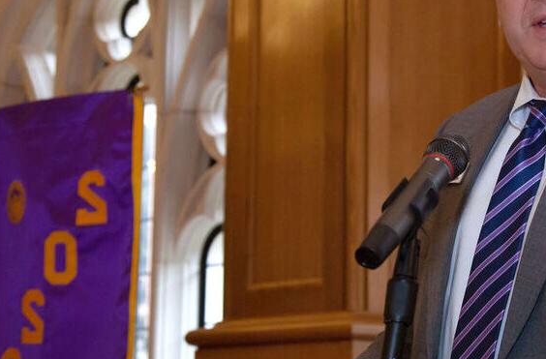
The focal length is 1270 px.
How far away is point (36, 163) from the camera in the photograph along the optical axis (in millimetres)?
5324

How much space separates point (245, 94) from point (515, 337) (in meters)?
2.39

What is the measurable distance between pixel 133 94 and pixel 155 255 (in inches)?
32.5

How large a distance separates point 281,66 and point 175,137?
1.76 metres

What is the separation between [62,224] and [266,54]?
1608 mm

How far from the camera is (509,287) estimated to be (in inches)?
66.1

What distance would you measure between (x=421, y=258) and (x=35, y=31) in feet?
16.1

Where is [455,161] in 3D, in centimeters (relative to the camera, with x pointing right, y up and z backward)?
(22, 2, -149)

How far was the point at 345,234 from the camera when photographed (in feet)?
11.6

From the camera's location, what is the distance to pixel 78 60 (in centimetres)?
631

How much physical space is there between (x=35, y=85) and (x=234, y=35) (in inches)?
107

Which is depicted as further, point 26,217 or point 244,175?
point 26,217

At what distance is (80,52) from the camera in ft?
20.7

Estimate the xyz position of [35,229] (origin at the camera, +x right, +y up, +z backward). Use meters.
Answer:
(-0.97, -0.21, -5.29)

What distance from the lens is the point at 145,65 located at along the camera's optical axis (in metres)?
5.85

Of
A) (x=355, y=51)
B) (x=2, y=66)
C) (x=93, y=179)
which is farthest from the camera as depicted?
(x=2, y=66)

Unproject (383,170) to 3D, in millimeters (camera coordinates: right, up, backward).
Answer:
(308, 24, -3520)

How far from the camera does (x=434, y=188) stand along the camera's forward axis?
4.70 feet

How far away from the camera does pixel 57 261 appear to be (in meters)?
5.13

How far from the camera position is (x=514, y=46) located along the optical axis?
185 centimetres

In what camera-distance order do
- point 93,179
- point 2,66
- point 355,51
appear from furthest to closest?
point 2,66, point 93,179, point 355,51

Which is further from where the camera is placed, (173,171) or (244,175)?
(173,171)

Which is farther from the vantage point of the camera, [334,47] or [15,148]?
[15,148]
